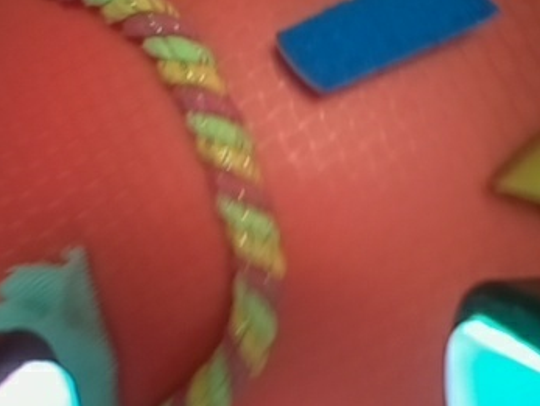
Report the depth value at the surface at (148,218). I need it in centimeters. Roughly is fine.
19

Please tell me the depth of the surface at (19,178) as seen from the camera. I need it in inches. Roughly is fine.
7

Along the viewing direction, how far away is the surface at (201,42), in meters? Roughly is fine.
0.18

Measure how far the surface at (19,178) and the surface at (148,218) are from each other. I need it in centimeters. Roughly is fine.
5

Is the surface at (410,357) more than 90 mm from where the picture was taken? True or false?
True.

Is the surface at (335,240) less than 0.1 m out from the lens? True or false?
False.

